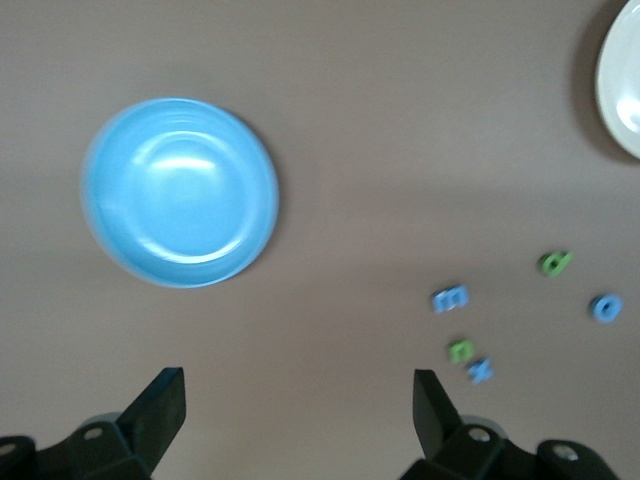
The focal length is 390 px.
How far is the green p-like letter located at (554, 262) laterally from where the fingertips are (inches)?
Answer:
11.2 inches right, more or less.
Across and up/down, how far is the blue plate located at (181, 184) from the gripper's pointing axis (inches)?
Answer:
Go 5.7 inches left and 4.1 inches up.
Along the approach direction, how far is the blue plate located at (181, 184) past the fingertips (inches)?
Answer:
Around 10.6 inches forward.
